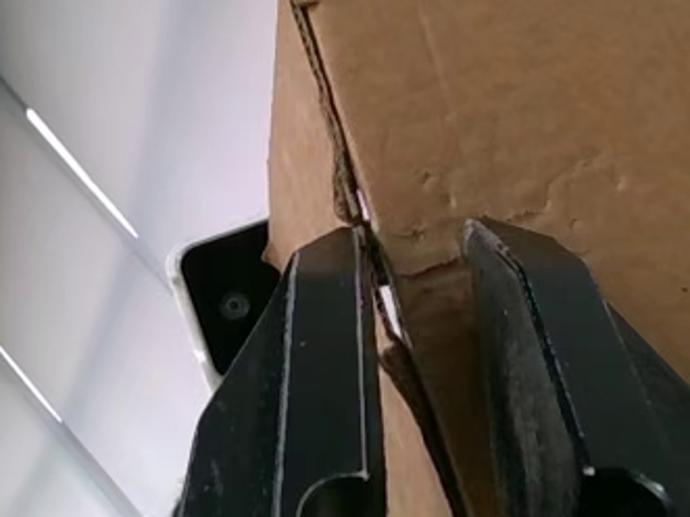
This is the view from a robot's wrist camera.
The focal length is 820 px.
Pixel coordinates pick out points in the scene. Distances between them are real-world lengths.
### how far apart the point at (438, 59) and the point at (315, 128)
2.0 centimeters.

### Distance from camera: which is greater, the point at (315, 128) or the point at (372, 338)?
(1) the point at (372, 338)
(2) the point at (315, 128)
2

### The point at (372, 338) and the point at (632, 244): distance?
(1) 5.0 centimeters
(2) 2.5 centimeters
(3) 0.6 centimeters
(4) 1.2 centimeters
1

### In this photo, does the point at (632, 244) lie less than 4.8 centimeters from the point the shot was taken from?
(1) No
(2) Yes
1

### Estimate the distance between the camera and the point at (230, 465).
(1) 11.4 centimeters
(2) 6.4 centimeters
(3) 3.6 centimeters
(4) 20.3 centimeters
2

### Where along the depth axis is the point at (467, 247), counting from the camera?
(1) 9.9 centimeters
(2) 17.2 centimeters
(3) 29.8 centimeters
1

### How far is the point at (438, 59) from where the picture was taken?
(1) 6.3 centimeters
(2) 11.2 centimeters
2

